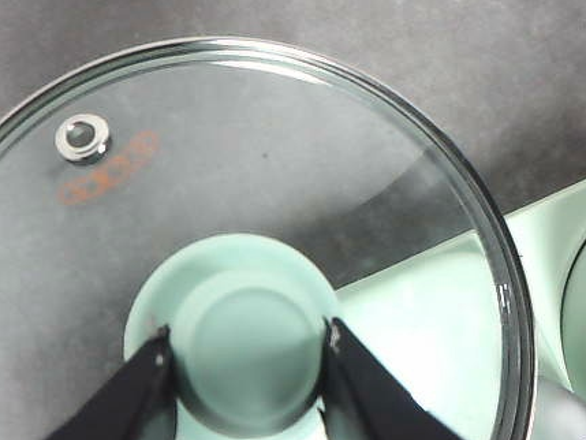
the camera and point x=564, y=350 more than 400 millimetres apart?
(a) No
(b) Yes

(a) No

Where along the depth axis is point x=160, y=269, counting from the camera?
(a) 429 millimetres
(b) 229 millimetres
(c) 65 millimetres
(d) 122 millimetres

(d) 122 millimetres

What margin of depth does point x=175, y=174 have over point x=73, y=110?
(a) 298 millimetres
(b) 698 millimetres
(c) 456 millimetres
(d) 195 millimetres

(d) 195 millimetres

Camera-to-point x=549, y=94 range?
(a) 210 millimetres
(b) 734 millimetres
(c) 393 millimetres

(c) 393 millimetres

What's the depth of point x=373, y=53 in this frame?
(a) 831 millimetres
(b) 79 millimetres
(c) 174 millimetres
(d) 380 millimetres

(d) 380 millimetres

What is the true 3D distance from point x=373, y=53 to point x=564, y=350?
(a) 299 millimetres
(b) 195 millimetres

(b) 195 millimetres

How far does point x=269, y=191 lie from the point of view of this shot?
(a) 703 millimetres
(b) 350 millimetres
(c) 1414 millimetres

(b) 350 millimetres

